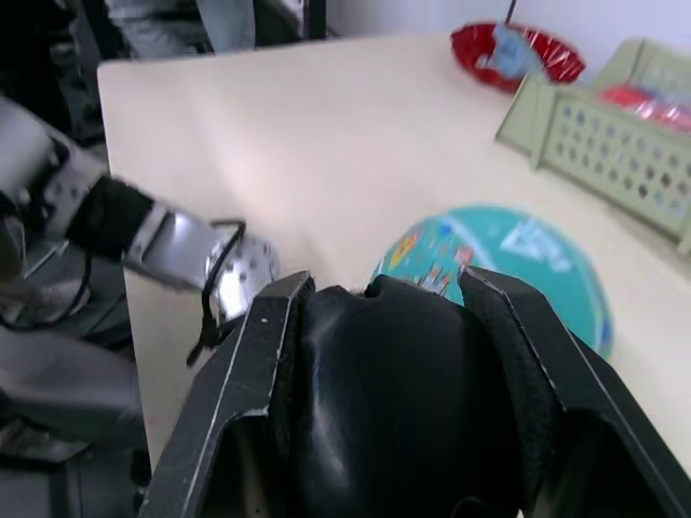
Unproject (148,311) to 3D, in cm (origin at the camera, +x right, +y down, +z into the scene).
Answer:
(-18.9, 5.6, 40.0)

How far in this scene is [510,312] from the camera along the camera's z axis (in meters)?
0.072

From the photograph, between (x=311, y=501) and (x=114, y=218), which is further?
(x=114, y=218)

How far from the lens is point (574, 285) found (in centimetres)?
25.0

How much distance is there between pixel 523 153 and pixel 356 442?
60.9 cm

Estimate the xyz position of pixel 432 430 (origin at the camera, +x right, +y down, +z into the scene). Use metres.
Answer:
(0.014, 0.028, 0.066)

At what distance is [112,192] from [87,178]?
18 mm

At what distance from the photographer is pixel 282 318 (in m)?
0.074

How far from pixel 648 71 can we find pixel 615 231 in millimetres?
303

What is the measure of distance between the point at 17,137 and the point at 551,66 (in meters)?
0.795

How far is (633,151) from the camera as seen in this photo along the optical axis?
47.5 cm

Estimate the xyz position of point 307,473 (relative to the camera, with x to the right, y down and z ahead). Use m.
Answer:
(-0.006, 0.033, 0.063)

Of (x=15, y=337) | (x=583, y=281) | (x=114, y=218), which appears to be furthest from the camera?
(x=15, y=337)

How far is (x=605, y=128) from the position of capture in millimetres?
488

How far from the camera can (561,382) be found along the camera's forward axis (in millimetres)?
59

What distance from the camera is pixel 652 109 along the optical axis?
0.479 meters

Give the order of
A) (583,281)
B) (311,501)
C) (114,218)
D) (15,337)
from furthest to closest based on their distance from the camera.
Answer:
1. (15,337)
2. (114,218)
3. (583,281)
4. (311,501)

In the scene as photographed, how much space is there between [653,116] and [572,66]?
296mm

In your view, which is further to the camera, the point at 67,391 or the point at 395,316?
the point at 67,391

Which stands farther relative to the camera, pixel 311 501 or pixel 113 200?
pixel 113 200

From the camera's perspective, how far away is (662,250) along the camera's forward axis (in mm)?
478

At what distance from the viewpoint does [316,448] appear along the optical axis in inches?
2.49

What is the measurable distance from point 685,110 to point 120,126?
720mm
